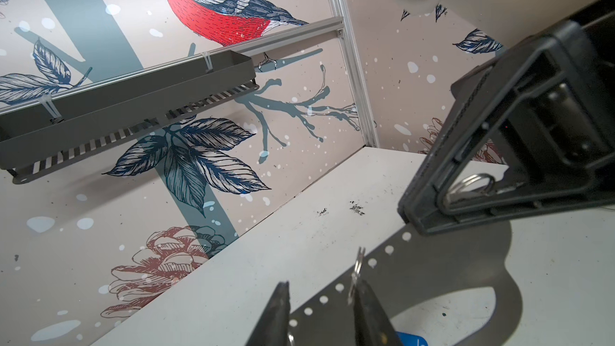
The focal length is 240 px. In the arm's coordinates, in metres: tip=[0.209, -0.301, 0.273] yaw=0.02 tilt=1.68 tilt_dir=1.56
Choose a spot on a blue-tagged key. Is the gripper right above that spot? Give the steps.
Blue-tagged key: at (416, 345)
Spot straight below the gripper: below the picture
Offset right in the picture ~ 0.051 m
Offset up in the picture ~ 0.131 m
Picture right, in the arm's axes = (cos(yaw), sin(yaw)) = (cos(0.02), sin(0.02)) = (1.000, 0.020)
Picture up, in the arm's axes = (-sin(yaw), cos(yaw)) = (-0.020, 1.000)
Move = offset right * picture right + offset up * picture up = 0.051 * (1.000, 0.020) + 0.131 * (-0.020, 1.000) = (0.048, 0.132) m
Target = tip + move = (0.209, -0.301) + (0.048, 0.132) = (0.257, -0.169) m
Distance to move = sqrt(0.048**2 + 0.132**2) = 0.140 m
Lined up (within 0.02 m)? 0.140 >= 0.02, so no
